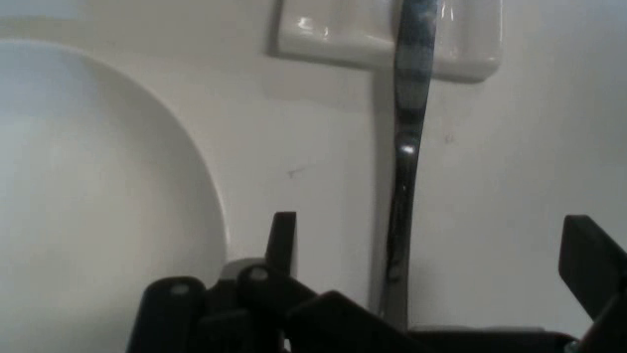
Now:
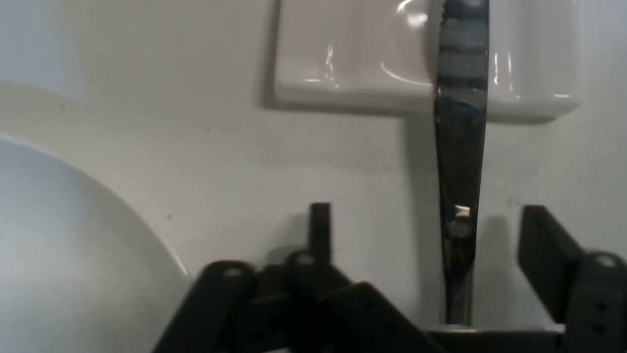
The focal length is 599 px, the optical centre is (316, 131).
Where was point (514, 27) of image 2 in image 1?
[457, 8]
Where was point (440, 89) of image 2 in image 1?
[400, 48]
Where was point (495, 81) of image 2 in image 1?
[440, 45]
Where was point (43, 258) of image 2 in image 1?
[97, 150]
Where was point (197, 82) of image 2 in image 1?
[219, 32]
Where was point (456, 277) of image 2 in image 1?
[402, 188]
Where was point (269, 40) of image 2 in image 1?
[276, 5]
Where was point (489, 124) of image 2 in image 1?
[433, 81]
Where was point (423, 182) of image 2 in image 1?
[384, 120]
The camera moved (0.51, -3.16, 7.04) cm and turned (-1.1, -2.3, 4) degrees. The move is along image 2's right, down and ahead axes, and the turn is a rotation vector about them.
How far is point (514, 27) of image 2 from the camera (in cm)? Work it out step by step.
Same point in image 1: (457, 8)
Lens distortion: small
With the camera's turn undone = (457, 8) rotated by (1.1, 2.3, -4) degrees = (474, -16)
Shift in y = -16 − 27 = -43 px
Pixels from centre = -16 − 131 = -147 px
Depth = (focal length × move down − pixels from centre × move ahead) / shift = (599 × (-3.16) − (-147) × 7.04) / (-43) = (-1892.84 − (-1034.88)) / (-43) = -857.96 / (-43) = 20.0 cm
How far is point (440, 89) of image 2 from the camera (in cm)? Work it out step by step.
Same point in image 1: (400, 48)
Lens distortion: small
With the camera's turn undone = (400, 48) rotated by (1.1, 2.3, -4) degrees = (418, 29)
Shift in y = 29 − 89 = -60 px
Pixels from centre = 29 − 131 = -102 px
Depth = (focal length × move down − pixels from centre × move ahead) / shift = (599 × (-3.16) − (-102) × 7.04) / (-60) = (-1892.84 − (-718.08)) / (-60) = -1174.76 / (-60) = 19.6 cm
